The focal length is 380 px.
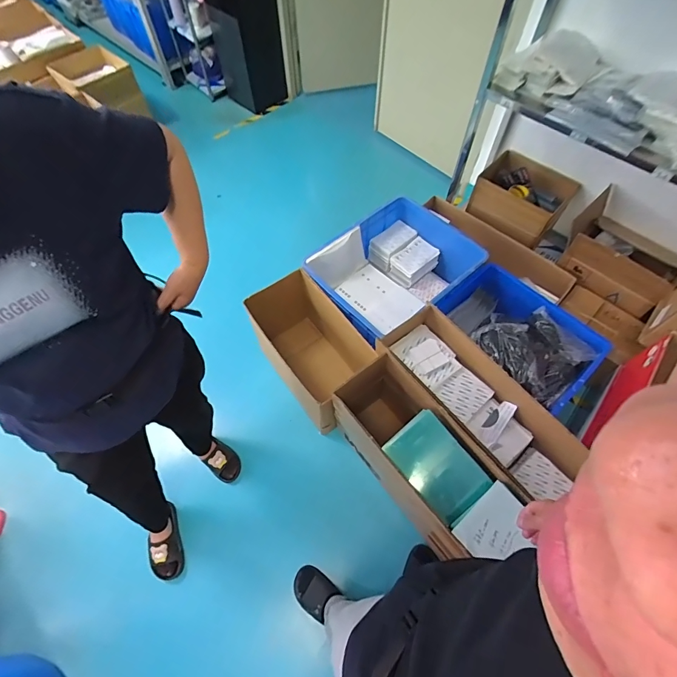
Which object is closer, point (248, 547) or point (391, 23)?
point (248, 547)

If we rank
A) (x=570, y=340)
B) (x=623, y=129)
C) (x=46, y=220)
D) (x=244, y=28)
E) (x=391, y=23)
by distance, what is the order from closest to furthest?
(x=46, y=220) → (x=623, y=129) → (x=570, y=340) → (x=391, y=23) → (x=244, y=28)

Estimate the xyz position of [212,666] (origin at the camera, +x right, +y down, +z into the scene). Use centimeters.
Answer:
(-42.9, 111.2, 128.8)

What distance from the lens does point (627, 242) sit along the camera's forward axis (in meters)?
1.626

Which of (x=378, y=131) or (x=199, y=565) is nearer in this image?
(x=199, y=565)

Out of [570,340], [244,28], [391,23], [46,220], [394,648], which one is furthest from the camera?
[244,28]

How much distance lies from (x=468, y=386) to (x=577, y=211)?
46.86 inches

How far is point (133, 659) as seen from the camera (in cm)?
122.6

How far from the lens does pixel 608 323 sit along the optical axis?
1.546 m

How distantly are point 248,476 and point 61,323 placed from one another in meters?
1.110

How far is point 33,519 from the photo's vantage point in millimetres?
1400

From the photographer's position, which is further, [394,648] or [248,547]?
[248,547]

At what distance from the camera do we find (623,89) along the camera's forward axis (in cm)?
127.4

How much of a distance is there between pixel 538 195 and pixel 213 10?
211.0 cm

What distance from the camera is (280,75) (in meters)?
2.346

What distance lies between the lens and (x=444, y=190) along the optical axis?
244.4cm

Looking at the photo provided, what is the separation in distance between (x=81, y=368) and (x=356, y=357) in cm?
100.7

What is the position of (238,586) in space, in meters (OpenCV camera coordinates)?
(-0.364, 0.898, 1.376)

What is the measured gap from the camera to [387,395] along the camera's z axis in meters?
1.367

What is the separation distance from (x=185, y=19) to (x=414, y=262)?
195.8cm

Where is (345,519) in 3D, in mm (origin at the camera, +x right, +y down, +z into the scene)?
(28, 714, 1498)

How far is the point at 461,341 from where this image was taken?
1224 mm

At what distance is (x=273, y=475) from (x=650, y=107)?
183.3cm
